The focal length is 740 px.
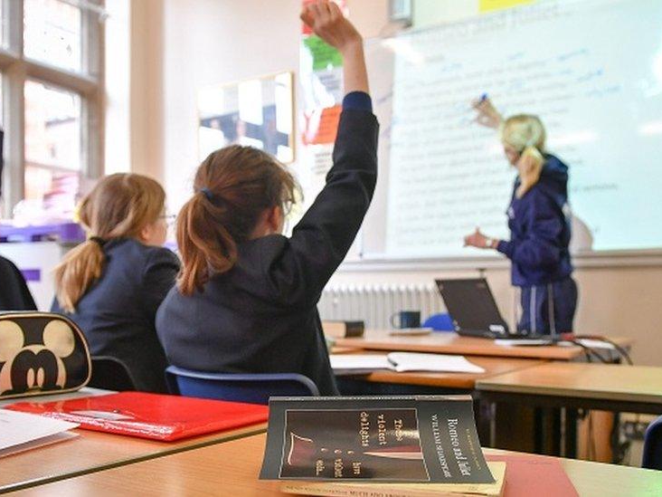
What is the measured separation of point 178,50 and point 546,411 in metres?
4.42

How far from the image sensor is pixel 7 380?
1.08 metres

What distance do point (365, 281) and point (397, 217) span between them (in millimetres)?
432

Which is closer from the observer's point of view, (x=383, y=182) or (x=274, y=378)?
(x=274, y=378)

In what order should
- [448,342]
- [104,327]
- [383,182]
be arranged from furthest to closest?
1. [383,182]
2. [448,342]
3. [104,327]

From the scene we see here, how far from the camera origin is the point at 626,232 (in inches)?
143

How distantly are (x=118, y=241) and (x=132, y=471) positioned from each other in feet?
4.51

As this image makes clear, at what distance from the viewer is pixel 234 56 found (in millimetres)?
5176

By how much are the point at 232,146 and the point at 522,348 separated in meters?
1.06

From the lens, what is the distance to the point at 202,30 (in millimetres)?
5364

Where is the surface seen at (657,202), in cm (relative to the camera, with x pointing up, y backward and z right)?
(22, -354, 154)

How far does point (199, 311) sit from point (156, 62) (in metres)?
4.47

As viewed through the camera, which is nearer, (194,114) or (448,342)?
(448,342)

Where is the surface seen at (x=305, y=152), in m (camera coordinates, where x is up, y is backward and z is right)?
(0.62, -4.76, -0.17)

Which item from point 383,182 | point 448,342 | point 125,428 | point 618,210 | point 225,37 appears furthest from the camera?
point 225,37

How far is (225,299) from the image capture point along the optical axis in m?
1.46

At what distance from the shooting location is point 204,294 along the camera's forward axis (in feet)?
4.89

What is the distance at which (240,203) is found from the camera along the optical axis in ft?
5.05

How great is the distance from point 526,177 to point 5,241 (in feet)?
9.08

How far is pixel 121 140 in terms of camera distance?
540cm

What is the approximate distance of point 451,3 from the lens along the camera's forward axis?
4.19 m

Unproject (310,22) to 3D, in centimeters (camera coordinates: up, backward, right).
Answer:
(45, -148, -4)

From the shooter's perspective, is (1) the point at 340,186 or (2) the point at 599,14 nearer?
(1) the point at 340,186
